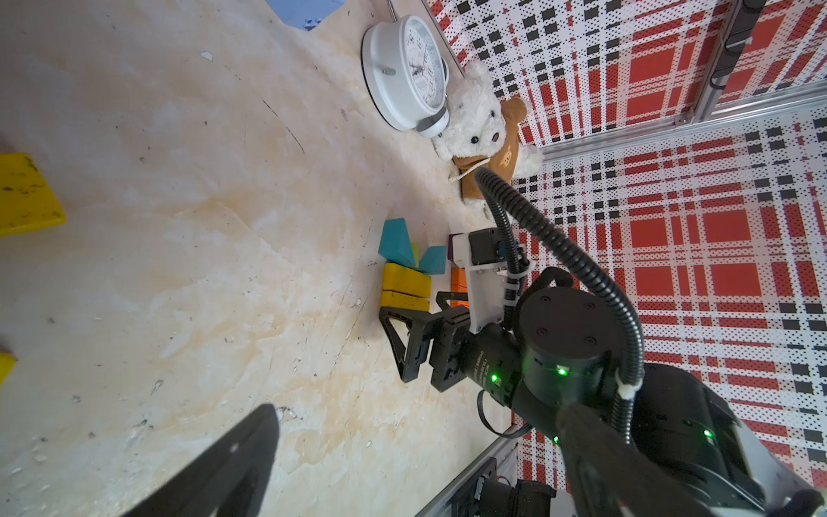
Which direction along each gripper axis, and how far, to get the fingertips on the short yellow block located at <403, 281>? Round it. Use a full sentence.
The fingertips will meet the short yellow block located at <403, 281> after a gripper-frame move of 2 cm to the left, 10 cm down and 24 cm forward.
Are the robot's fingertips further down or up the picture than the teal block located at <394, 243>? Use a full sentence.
The robot's fingertips are further down in the picture.
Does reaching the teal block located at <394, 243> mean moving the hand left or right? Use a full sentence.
Relative to my fingers, the teal block located at <394, 243> is on my left.
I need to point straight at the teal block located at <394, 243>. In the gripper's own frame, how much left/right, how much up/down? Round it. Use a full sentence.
The in-plane displacement from the gripper axis to the teal block located at <394, 243> amounts to 3 cm to the left and 5 cm down.
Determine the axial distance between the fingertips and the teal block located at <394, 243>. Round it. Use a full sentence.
The forward distance from the fingertips along the gripper's axis to the teal block located at <394, 243> is 24 cm.
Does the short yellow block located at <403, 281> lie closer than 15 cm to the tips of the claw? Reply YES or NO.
NO
